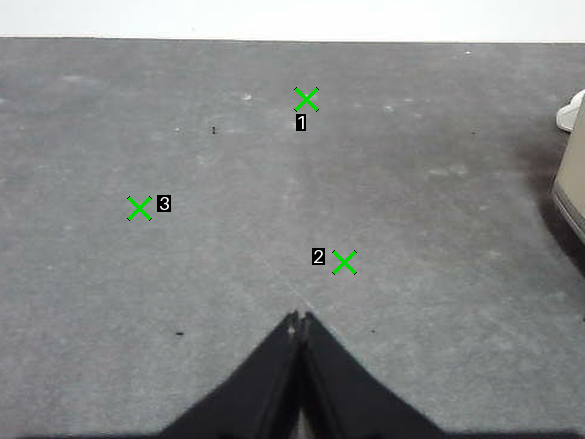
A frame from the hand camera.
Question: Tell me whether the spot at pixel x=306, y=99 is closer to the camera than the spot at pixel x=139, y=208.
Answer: no

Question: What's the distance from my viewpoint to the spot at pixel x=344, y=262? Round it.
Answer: around 33 cm

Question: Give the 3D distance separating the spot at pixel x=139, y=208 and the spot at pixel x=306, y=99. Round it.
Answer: around 24 cm

